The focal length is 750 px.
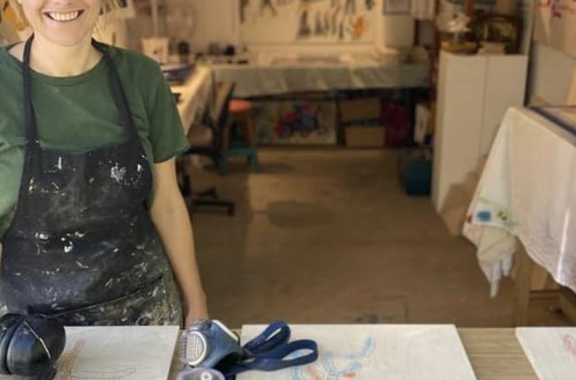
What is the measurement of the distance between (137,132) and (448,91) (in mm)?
2687

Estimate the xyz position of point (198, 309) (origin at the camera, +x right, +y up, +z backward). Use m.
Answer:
(-0.17, -0.23, -1.43)

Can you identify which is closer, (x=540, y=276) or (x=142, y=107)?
(x=142, y=107)

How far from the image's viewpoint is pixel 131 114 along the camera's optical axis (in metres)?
1.30

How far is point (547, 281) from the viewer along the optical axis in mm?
2865

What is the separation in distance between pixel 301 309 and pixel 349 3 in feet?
10.3

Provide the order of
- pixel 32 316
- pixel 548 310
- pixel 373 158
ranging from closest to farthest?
pixel 32 316 < pixel 548 310 < pixel 373 158

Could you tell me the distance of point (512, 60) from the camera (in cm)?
364

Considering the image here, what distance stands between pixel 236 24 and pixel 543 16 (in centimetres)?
268

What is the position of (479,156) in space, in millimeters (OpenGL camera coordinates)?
(992, 171, -3853)

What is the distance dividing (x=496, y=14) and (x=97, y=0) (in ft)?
9.57

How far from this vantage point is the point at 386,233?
3.78 meters

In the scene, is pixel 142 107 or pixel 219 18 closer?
pixel 142 107

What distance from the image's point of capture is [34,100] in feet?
4.07

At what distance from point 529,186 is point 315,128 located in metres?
3.26

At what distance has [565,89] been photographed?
3.18 meters

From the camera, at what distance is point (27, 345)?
92 centimetres

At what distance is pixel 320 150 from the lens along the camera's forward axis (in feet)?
17.8

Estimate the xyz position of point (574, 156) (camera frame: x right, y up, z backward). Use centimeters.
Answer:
(77, 9, -199)

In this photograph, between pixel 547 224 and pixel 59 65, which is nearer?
pixel 59 65

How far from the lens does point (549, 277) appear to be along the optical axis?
9.32ft

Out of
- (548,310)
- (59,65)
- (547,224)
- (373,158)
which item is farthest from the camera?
(373,158)

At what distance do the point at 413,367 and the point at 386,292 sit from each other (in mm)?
2167
